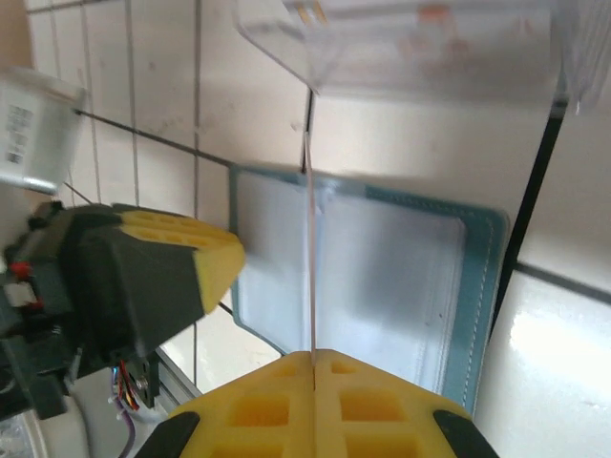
The thin pale credit card near (307, 239) is at a depth of 19.0 centimetres.
Taking depth into account, the thin pale credit card near (307, 239) and pixel (115, 176) are 25.7 centimetres apart.
Pixel (294, 219) sits 19.5 centimetres from the camera.
Pixel (595, 347) has a depth from the camera of 11.3 centimetres.
